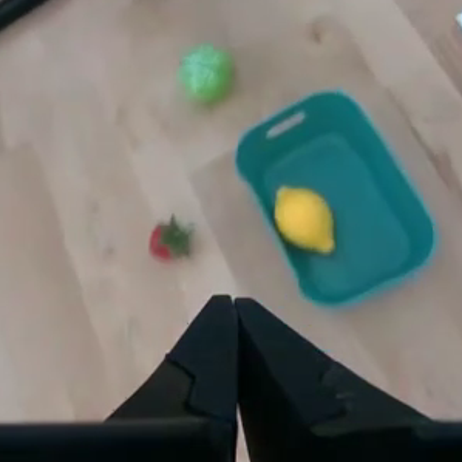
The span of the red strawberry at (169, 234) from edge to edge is 35mm.
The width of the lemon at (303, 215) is 43mm.
